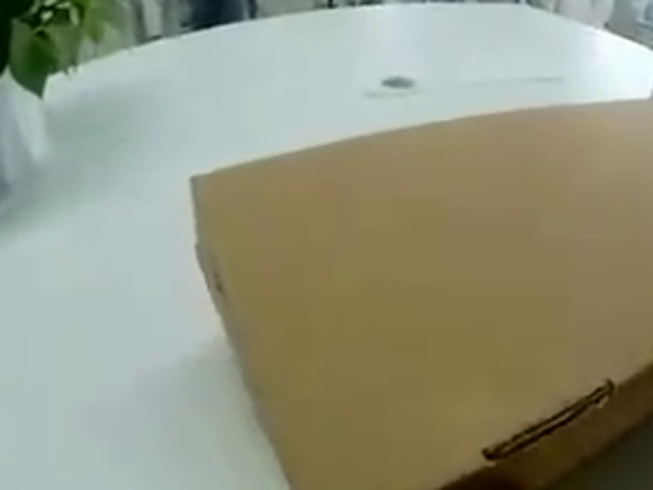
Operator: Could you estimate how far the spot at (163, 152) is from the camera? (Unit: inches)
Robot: 17.3
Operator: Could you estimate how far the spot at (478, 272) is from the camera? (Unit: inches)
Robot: 5.1
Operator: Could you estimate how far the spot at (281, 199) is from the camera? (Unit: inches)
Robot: 6.6
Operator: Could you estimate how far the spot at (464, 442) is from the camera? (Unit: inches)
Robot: 3.6
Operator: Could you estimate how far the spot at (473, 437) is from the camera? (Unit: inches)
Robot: 3.6
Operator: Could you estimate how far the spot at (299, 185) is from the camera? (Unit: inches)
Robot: 6.8
